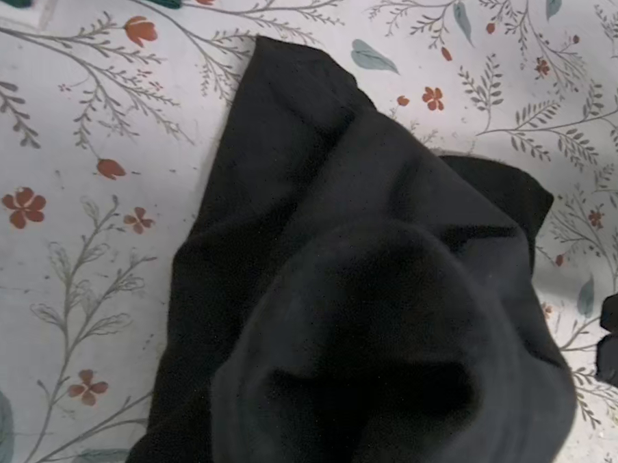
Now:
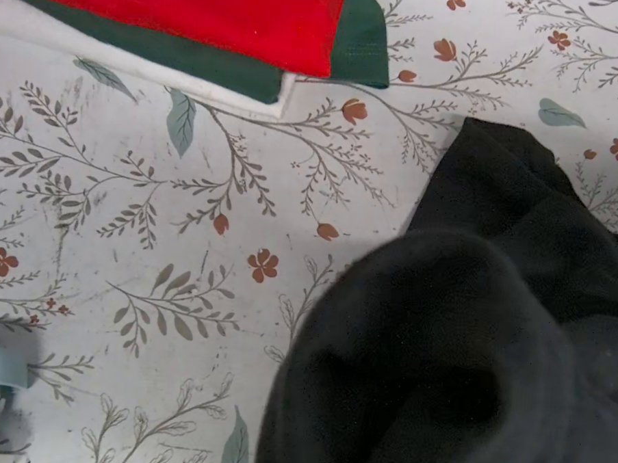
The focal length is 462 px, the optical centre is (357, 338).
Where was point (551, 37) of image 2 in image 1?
out of view
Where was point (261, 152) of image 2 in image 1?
[16, 69]
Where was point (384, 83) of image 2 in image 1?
[176, 1]
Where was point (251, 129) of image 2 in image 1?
[0, 39]
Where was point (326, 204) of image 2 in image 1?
[107, 137]
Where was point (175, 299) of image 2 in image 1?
out of view
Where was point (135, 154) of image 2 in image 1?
out of view
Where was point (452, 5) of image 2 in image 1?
out of view
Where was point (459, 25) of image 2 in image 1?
out of view
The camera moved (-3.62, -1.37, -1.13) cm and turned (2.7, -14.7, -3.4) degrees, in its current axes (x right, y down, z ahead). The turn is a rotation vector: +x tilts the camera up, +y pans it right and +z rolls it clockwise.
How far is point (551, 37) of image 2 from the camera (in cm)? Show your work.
Same point in image 1: out of view, so can't triangulate
Depth by eye ≈ 30.4 cm
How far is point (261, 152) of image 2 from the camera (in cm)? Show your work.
Same point in image 1: (16, 69)
Lens distortion: small, but non-square pixels can throw off triangulation
Depth by eye ≈ 25.9 cm
